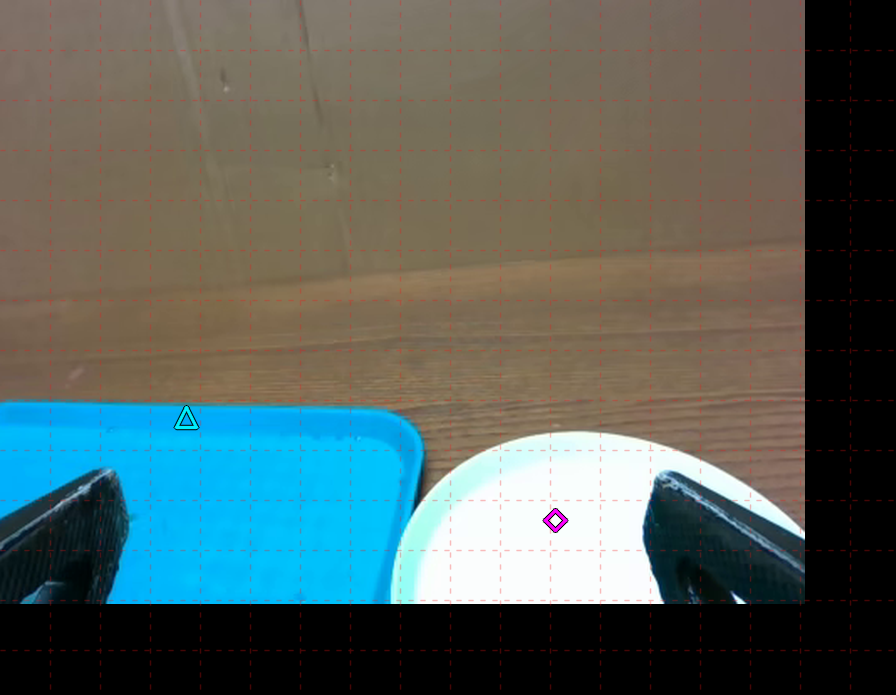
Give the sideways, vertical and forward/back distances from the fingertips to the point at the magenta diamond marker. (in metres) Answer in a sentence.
The move is 0.090 metres to the right, 0.153 metres down and 0.140 metres forward.
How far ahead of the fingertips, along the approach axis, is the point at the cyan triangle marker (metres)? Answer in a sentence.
That'd be 0.268 metres.
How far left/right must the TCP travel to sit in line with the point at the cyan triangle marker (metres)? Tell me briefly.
Estimate: 0.151 metres to the left.
